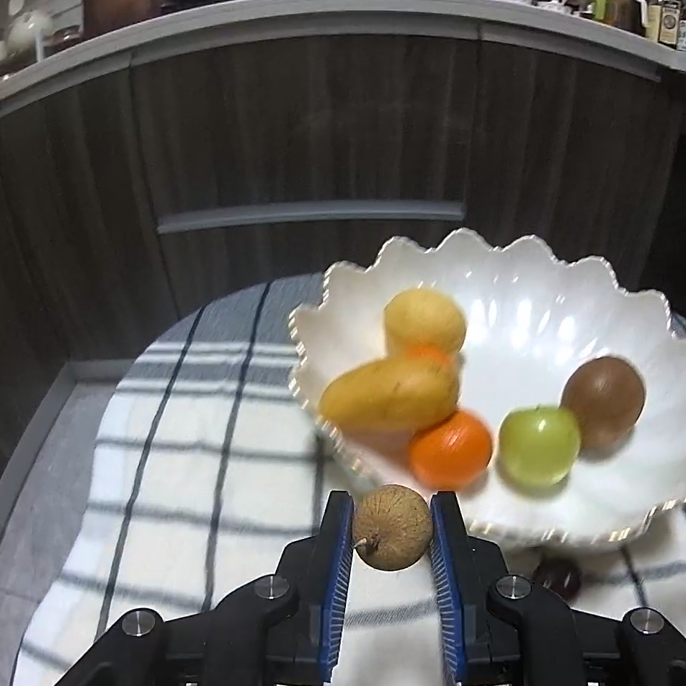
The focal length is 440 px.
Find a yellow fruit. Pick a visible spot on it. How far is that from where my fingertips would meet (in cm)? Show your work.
Where the fingertips would meet: pixel (390, 506), depth ~ 13.1 cm
Yellow fruit: pixel (424, 321), depth ~ 29.0 cm
Ahead = object depth - fingertip depth = 29.0 - 13.1 = 15.9 cm
Right of the fingertips ~ 2.2 cm
Down from the fingertips ~ -8.1 cm
Distance = sqrt(ahead**2 + right**2 + down**2) = sqrt(15.9**2 + 2.2**2 + (-8.1)**2) = 18.0 cm
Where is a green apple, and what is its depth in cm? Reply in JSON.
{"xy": [539, 443], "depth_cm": 22.7}
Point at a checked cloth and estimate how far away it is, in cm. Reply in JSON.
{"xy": [166, 479], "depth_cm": 25.2}
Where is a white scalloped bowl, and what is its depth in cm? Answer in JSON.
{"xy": [649, 342], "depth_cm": 29.7}
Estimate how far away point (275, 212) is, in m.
0.73
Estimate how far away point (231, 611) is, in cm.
6.6
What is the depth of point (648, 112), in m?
0.60
